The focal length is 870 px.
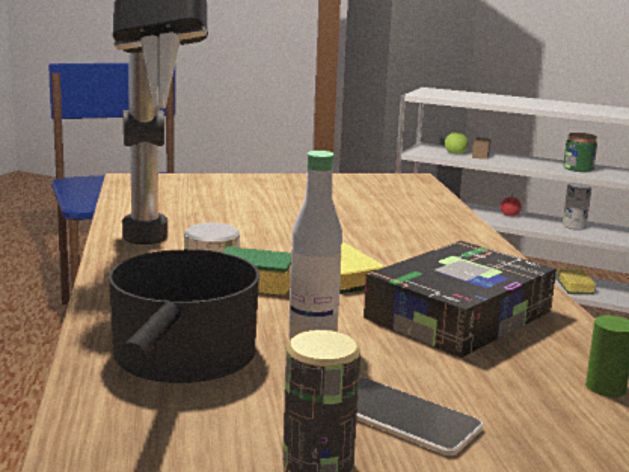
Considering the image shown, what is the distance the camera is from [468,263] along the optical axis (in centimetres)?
116.7

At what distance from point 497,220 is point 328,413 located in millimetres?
1811

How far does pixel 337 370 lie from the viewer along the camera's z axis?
0.75m

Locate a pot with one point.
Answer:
[196, 326]

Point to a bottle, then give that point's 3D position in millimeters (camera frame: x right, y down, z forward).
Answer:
(316, 254), at (2, 21, 1008)

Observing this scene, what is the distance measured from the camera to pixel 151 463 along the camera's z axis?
2.634ft

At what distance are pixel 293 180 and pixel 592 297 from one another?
3.468 feet

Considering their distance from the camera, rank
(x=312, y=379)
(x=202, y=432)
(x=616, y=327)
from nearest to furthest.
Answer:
(x=312, y=379), (x=202, y=432), (x=616, y=327)

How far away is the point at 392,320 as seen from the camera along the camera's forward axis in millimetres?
1099

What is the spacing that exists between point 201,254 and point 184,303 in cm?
16.5

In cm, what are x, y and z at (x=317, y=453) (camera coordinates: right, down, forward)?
(0.3, 19.0, 77.0)

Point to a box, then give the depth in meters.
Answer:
(459,296), 1.053 meters

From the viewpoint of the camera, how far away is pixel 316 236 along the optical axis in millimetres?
1002

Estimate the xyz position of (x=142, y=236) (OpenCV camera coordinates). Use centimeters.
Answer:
(-26.9, 0.0, 136.6)

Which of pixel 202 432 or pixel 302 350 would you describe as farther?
pixel 202 432

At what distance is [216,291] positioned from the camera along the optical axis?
42.74 inches

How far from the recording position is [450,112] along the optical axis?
2.84m

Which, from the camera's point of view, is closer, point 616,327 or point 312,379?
point 312,379

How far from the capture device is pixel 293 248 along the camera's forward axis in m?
1.02

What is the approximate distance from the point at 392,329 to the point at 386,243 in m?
0.34

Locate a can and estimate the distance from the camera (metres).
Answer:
[211,237], 1.311 metres
